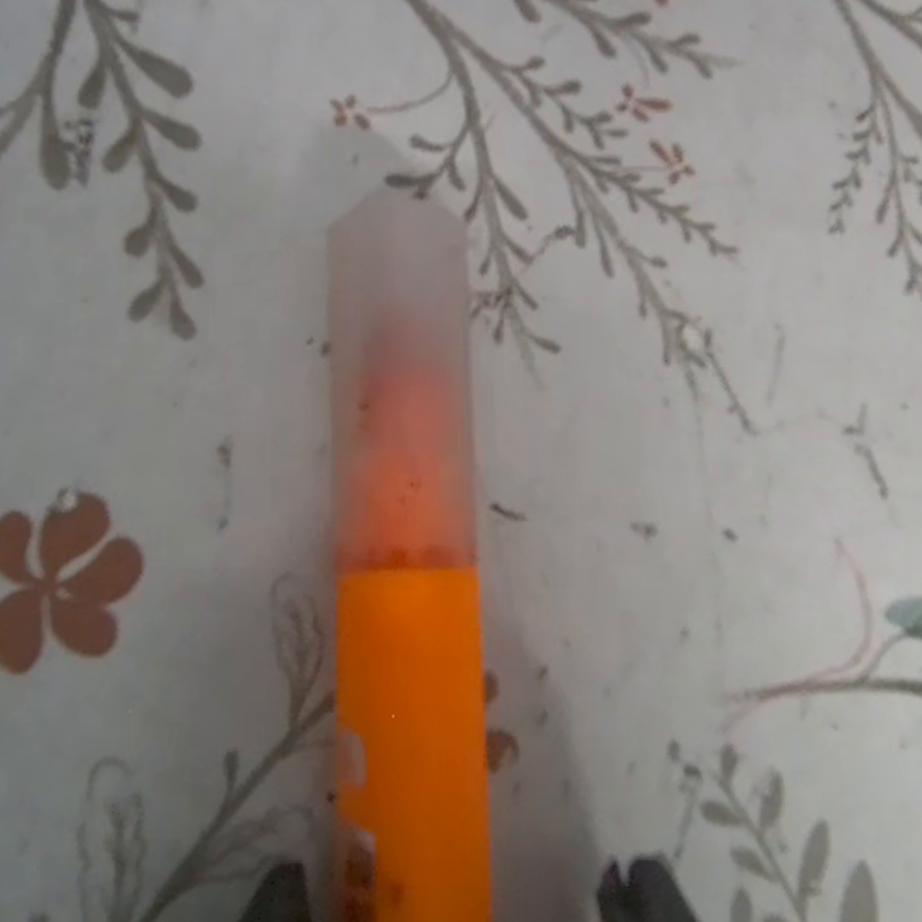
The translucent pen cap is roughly 0.6 inches across.
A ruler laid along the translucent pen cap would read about 1.7 inches.
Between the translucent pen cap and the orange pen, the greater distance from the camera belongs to the translucent pen cap.
